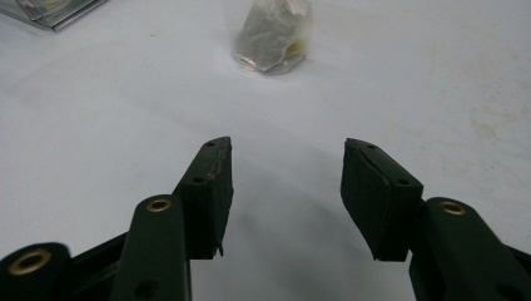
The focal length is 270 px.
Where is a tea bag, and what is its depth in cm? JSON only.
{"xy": [272, 40], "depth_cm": 15.4}
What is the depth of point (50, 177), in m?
0.129
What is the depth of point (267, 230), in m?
0.115
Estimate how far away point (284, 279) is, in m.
0.104
